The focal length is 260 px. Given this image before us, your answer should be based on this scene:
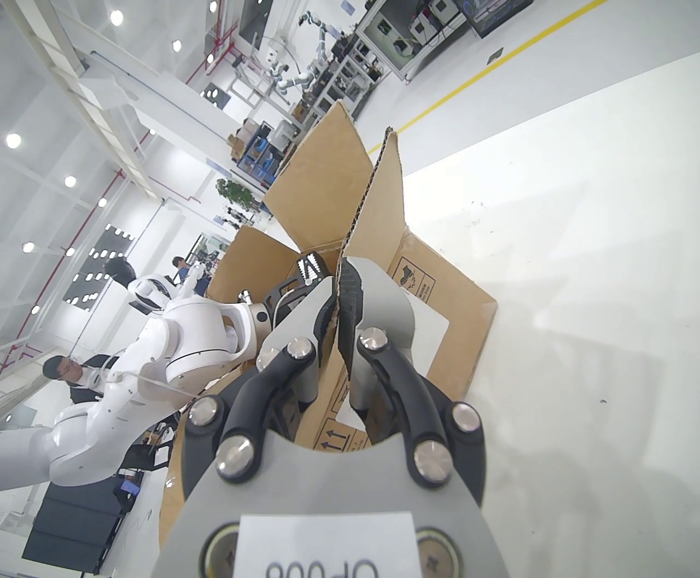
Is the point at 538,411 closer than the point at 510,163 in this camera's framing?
Yes

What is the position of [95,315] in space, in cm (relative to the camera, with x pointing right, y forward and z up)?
(-621.6, 649.7, -85.2)

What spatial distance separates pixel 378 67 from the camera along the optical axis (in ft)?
16.548

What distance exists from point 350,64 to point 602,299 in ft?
20.054

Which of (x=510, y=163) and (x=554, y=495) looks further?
(x=510, y=163)

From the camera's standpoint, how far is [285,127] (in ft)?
17.944

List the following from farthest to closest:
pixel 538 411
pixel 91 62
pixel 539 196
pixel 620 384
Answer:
pixel 91 62 > pixel 539 196 > pixel 538 411 > pixel 620 384

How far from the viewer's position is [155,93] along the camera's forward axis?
17.557 feet

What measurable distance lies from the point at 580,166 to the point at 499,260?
140 mm

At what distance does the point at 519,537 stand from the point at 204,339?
35.4 centimetres

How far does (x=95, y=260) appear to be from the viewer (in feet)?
21.591

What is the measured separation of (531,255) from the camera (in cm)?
28.9

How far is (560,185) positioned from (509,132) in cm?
16.9

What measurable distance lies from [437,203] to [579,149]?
22.4 cm

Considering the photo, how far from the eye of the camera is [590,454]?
0.582 feet

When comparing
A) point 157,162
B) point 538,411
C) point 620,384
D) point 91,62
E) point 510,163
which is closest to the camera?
point 620,384

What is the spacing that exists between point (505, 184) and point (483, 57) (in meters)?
2.436

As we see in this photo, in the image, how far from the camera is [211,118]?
235.15 inches

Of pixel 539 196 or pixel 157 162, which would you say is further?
pixel 157 162

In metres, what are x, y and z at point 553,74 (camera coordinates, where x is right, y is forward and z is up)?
(1.118, 1.242, 1.084)

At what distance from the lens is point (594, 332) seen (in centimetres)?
21.1

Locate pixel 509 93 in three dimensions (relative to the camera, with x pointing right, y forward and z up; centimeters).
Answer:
(102.1, 148.2, 113.4)

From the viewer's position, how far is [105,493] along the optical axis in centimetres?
353.7
